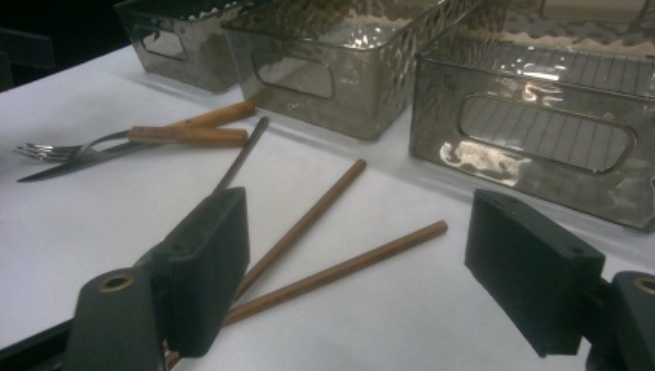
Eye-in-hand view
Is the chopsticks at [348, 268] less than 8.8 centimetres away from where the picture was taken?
no
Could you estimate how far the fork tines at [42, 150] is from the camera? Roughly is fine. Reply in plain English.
The z-distance from the camera to the fork tines at [42, 150] is 30 centimetres.
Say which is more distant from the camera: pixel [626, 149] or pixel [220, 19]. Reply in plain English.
Checking pixel [626, 149] against pixel [220, 19], the farther from the camera turns out to be pixel [220, 19].
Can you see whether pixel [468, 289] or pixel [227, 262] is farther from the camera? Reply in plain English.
Measured from the camera, the farther of pixel [468, 289] and pixel [227, 262] is pixel [468, 289].
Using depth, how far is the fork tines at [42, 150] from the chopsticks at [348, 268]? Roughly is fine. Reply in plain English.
Between the fork tines at [42, 150] and the chopsticks at [348, 268], the distance is 30 centimetres.
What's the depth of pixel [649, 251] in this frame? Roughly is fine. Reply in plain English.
Looking through the camera, pixel [649, 251] is about 18 centimetres away.
